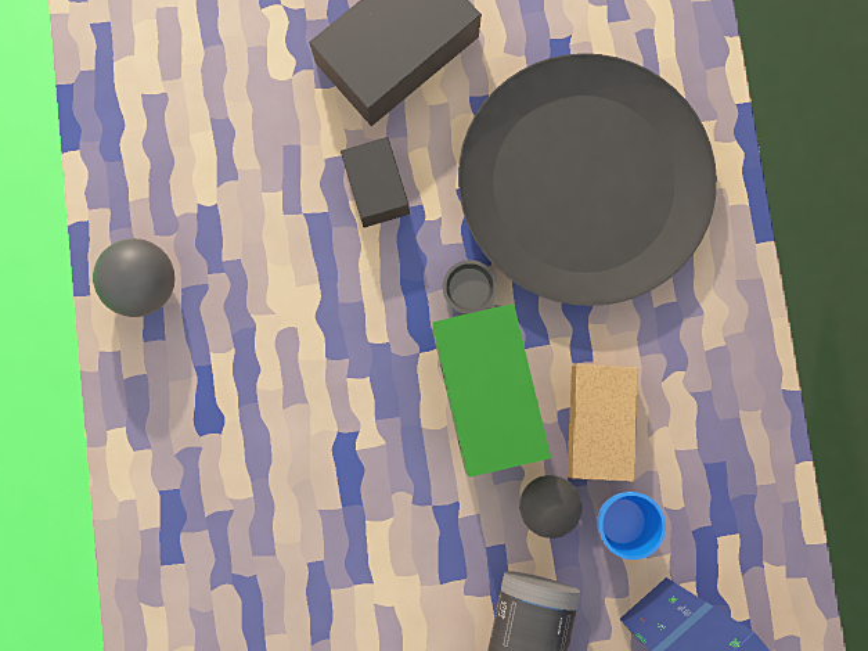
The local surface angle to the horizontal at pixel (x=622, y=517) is 0°.
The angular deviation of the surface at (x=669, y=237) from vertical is 66°.
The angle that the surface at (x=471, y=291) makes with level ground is 0°.
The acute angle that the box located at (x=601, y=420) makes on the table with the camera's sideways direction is 87°.
